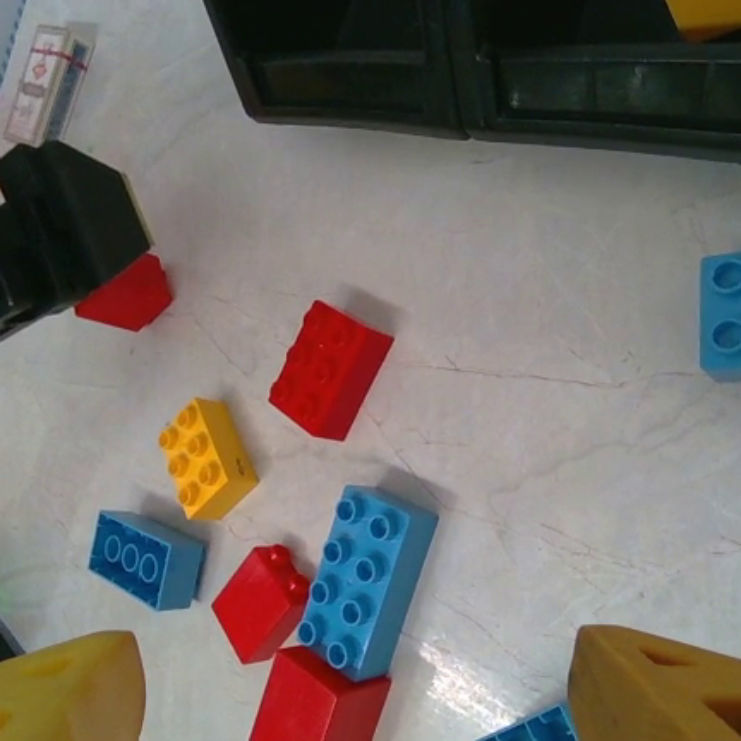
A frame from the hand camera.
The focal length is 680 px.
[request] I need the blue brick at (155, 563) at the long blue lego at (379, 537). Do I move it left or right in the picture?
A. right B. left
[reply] A.
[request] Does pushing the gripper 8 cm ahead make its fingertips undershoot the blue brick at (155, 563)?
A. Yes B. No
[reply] A.
